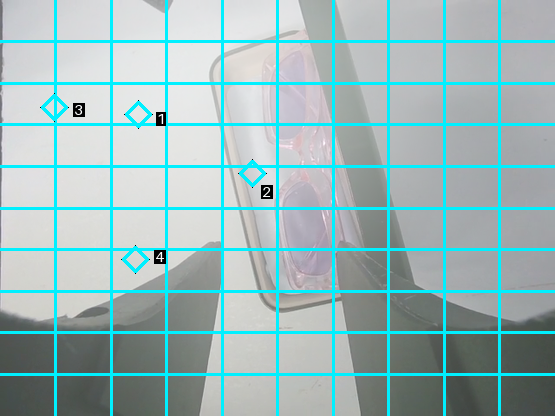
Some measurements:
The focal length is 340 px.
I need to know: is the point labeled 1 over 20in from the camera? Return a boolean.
false
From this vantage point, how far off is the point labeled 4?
9.5in
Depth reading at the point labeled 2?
8.6in
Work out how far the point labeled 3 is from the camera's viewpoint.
10.3in
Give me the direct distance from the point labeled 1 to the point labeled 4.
4.1in
